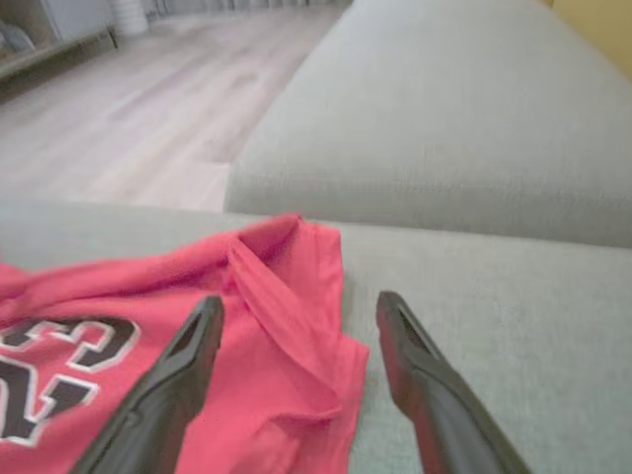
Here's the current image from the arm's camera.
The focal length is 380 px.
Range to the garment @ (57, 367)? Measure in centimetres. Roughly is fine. 20 centimetres.
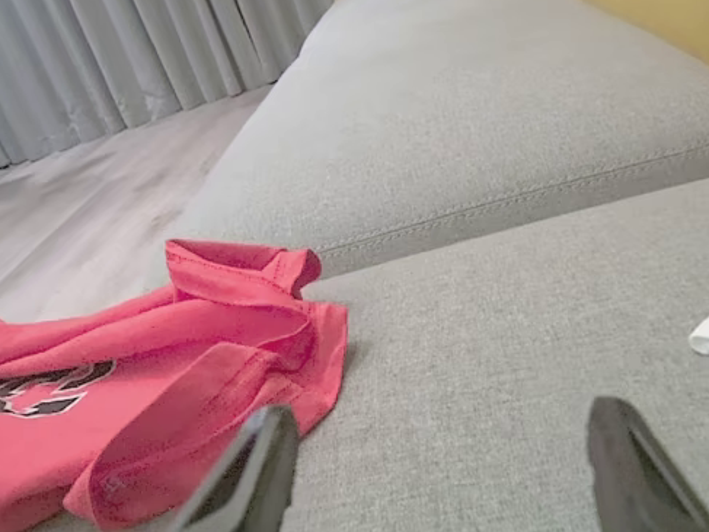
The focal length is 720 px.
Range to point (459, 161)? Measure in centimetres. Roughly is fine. 58 centimetres.
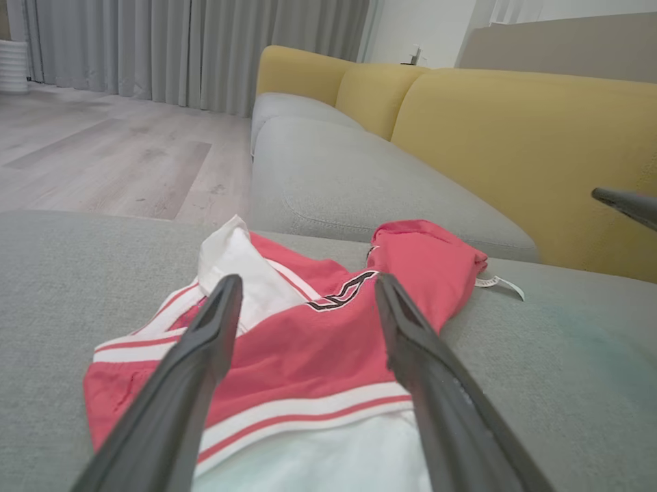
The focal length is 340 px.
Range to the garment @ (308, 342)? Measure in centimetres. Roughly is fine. 20 centimetres.
